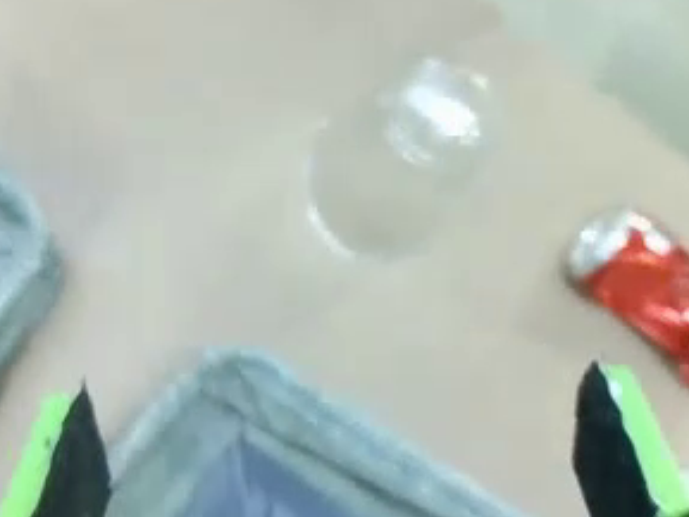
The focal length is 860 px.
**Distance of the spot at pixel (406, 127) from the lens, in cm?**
37.5

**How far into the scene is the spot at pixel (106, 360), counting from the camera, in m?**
0.422

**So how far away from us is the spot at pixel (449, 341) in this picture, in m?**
0.467

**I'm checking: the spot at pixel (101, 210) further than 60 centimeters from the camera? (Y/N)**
N

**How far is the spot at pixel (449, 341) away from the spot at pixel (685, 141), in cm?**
138.0

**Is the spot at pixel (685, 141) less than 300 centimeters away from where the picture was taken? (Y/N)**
Y

